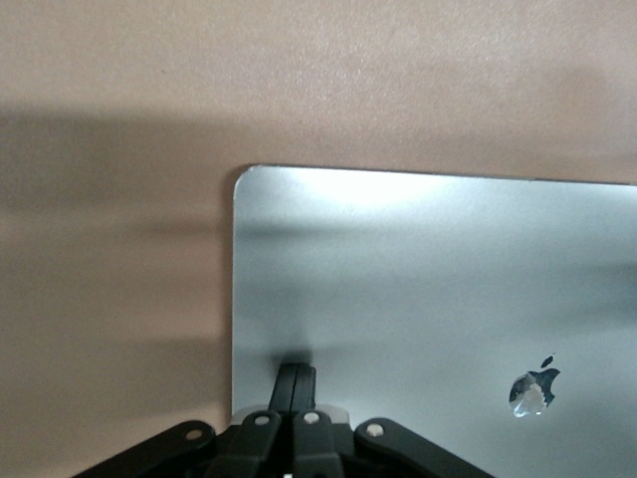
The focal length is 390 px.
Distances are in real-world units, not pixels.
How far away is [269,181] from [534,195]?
0.374 ft

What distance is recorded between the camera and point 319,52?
13.0 cm

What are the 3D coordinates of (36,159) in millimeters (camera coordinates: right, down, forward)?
(-90, -26, 120)

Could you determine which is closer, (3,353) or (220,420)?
(3,353)

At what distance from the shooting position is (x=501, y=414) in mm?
204

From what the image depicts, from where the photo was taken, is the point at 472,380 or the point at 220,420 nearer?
the point at 220,420

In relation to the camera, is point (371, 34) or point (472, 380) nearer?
point (371, 34)

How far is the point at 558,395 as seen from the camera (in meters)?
0.211

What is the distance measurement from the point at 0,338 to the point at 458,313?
0.179m

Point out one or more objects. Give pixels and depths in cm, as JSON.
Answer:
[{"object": "apple logo", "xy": [532, 383], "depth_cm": 20.2}]

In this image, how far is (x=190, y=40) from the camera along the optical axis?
0.392 feet

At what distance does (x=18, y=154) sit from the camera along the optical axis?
0.388ft

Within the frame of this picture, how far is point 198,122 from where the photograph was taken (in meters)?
0.128

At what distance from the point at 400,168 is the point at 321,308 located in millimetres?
63

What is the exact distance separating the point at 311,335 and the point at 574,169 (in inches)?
5.40

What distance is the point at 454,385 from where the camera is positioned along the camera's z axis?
18.8 cm

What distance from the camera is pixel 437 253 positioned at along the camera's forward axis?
16.1cm

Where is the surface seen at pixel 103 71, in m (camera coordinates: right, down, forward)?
(-0.067, -0.053, 0.117)
